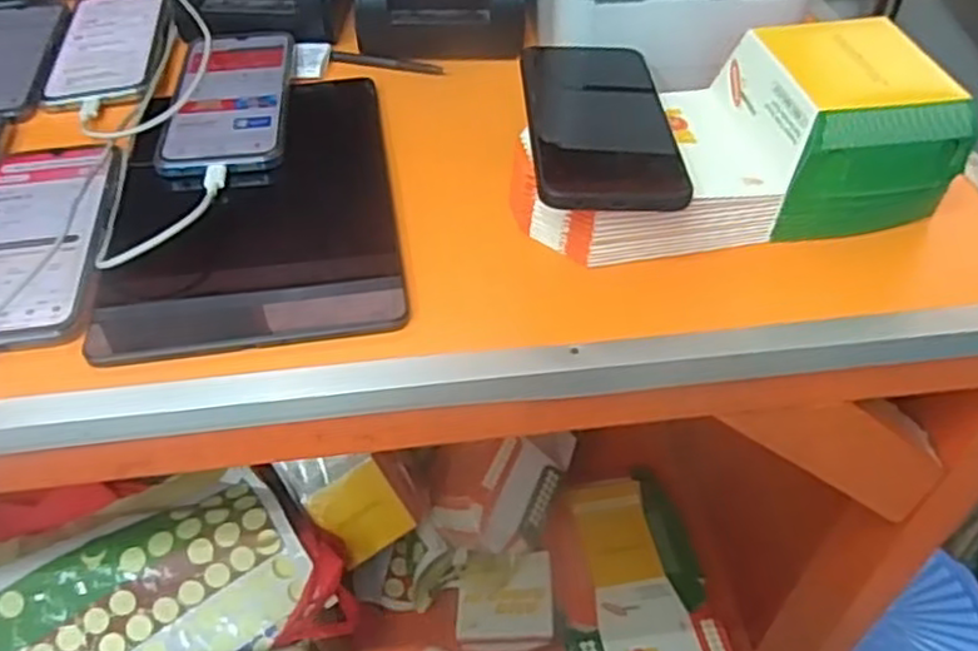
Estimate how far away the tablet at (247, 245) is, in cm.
50.7
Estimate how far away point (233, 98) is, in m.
0.567
